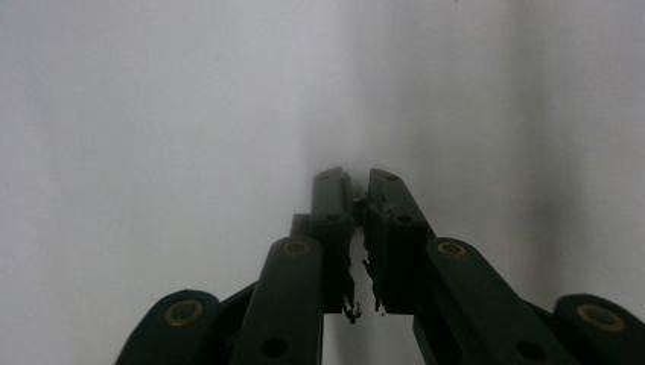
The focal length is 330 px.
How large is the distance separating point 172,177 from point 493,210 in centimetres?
11.0

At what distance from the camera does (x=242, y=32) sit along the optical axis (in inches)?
4.19

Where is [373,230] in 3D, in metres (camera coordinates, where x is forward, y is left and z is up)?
(0.084, -0.013, -0.012)

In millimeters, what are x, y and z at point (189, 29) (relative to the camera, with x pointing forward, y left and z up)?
(106, 43, 50)

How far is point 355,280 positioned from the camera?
0.101 metres

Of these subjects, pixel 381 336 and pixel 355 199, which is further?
pixel 381 336

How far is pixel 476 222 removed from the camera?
0.113m

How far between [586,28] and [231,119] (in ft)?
0.388

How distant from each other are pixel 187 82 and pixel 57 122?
4.7 cm

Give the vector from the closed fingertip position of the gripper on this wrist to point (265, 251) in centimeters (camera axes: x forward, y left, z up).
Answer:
(0.3, 2.8, -1.6)

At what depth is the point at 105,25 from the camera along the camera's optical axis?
0.107 m

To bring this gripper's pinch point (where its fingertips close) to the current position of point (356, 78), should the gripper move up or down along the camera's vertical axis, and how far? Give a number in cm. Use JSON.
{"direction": "up", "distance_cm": 4.3}

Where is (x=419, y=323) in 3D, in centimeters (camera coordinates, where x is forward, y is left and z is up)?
(7.3, -2.2, -3.1)

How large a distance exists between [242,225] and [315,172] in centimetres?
3.1

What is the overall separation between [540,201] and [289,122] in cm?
8.9

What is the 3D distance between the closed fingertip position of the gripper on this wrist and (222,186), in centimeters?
4.3

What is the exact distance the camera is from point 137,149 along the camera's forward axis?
0.111m

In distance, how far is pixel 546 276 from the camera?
115 millimetres

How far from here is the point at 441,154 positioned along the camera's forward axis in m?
0.110

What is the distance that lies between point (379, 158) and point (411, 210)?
1.47 inches

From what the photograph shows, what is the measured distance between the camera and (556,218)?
11.3 centimetres

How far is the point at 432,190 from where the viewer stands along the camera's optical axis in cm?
11.2

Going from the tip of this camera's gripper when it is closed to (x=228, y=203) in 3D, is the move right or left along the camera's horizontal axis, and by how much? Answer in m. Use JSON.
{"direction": "left", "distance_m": 0.041}
